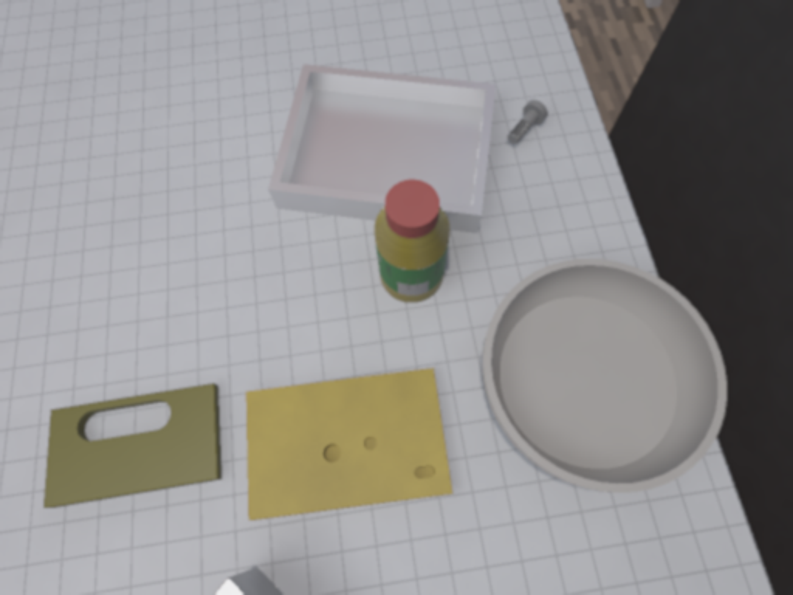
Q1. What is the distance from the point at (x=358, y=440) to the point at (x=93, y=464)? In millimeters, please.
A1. 161

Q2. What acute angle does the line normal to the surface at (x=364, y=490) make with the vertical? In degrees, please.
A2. 0

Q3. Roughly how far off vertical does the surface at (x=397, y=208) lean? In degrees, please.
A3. 89

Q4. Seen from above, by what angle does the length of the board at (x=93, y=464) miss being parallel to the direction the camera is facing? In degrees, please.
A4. 84

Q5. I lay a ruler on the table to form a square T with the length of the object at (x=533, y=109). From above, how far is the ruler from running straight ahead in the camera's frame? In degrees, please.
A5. 52

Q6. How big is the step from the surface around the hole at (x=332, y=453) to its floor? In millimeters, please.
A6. 8

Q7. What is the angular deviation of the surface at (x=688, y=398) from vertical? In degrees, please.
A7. 30

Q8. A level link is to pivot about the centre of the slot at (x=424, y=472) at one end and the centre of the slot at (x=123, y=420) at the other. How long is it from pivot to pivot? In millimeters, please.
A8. 190

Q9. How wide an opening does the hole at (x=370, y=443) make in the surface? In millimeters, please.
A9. 8

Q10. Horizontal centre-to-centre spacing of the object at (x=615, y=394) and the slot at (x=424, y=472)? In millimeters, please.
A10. 119

